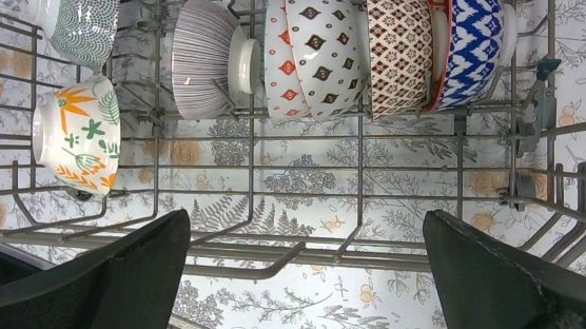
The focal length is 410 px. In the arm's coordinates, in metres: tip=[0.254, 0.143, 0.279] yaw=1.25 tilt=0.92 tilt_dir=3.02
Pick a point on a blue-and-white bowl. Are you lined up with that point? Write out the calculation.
Blue-and-white bowl: pixel (471, 6)
Spot straight below the gripper: (378, 179)
Error right in the picture: about 0.073 m
Error up in the picture: about 0.116 m
Picture right, in the arm's axes = (cos(yaw), sin(yaw)) = (cos(1.25), sin(1.25)) = (0.315, 0.949)
Picture up, in the arm's axes = (-sin(yaw), cos(yaw)) = (-0.949, 0.315)
Move = error right * picture right + error up * picture up = 0.073 * (0.315, 0.949) + 0.116 * (-0.949, 0.315) = (-0.087, 0.106) m
New position = tip + move = (0.254, 0.143) + (-0.087, 0.106) = (0.167, 0.249) m
Distance to move = sqrt((-0.087)^2 + 0.106^2) = 0.137 m
Lined up (within 0.02 m)? 0.137 >= 0.02, so no
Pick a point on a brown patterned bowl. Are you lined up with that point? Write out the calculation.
Brown patterned bowl: pixel (399, 12)
Spot straight below the gripper: (378, 179)
Error right in the picture: about 0.027 m
Error up in the picture: about 0.122 m
Picture right, in the arm's axes = (cos(yaw), sin(yaw)) = (cos(1.25), sin(1.25)) = (0.315, 0.949)
Picture up, in the arm's axes = (-sin(yaw), cos(yaw)) = (-0.949, 0.315)
Move = error right * picture right + error up * picture up = 0.027 * (0.315, 0.949) + 0.122 * (-0.949, 0.315) = (-0.107, 0.064) m
New position = tip + move = (0.254, 0.143) + (-0.107, 0.064) = (0.147, 0.207) m
Distance to move = sqrt((-0.107)^2 + 0.064^2) = 0.125 m
Lined up (within 0.02 m)? 0.125 >= 0.02, so no
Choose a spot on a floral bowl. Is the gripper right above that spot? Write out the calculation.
Floral bowl: pixel (76, 133)
Spot straight below the gripper: (378, 179)
Error right in the picture: about -0.252 m
Error up in the picture: about 0.044 m
Picture right, in the arm's axes = (cos(yaw), sin(yaw)) = (cos(1.25), sin(1.25)) = (0.315, 0.949)
Picture up, in the arm's axes = (-sin(yaw), cos(yaw)) = (-0.949, 0.315)
Move = error right * picture right + error up * picture up = -0.252 * (0.315, 0.949) + 0.044 * (-0.949, 0.315) = (-0.121, -0.225) m
New position = tip + move = (0.254, 0.143) + (-0.121, -0.225) = (0.133, -0.082) m
Distance to move = sqrt((-0.121)^2 + (-0.225)^2) = 0.255 m
Lined up (within 0.02 m)? 0.255 >= 0.02, so no
